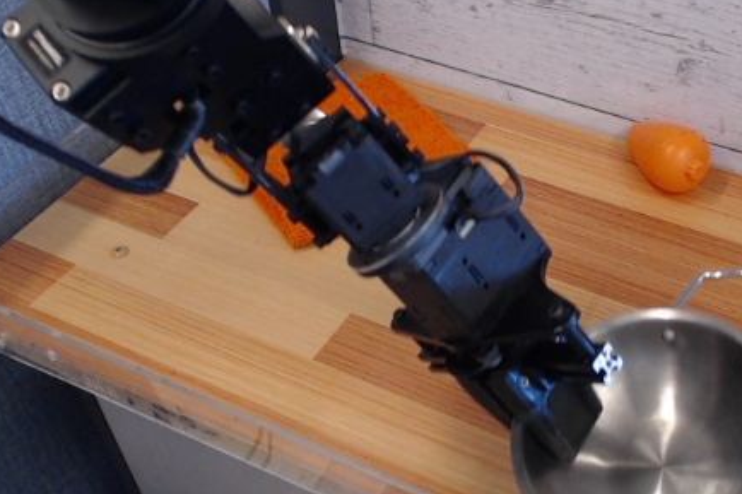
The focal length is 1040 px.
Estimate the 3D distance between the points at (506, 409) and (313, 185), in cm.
11.4
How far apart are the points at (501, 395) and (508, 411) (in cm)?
0.7
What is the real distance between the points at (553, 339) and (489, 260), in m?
0.03
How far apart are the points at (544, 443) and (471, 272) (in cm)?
8.3
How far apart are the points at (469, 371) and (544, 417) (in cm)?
3.4
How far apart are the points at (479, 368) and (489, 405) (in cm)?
1.6
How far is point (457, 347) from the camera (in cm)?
35.6
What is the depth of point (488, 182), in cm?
35.0
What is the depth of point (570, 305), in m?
0.33
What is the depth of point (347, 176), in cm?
32.2
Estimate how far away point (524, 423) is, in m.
0.39
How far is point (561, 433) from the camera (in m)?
0.36
